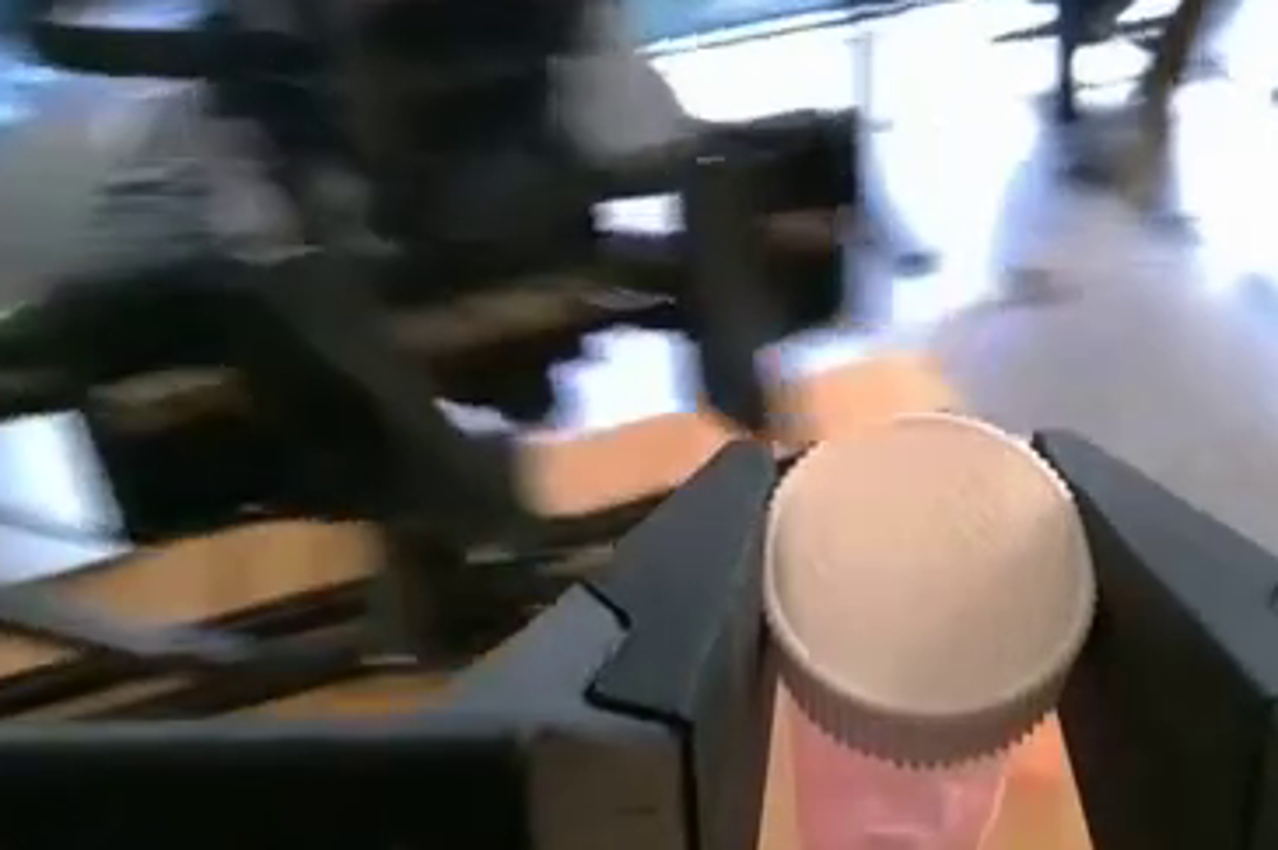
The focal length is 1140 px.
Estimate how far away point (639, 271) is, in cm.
25.0
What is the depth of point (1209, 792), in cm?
6.7
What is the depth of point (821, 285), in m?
0.32
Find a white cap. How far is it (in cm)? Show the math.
Location: (926, 536)
Endpoints: (927, 418), (927, 764)
Apparent size = 764 - 418 = 346 px
Physical size: about 2.6 cm
Distance from the camera = focal length * physical size / apparent size = 1140 * 2.6 / 346 = 8.6 cm
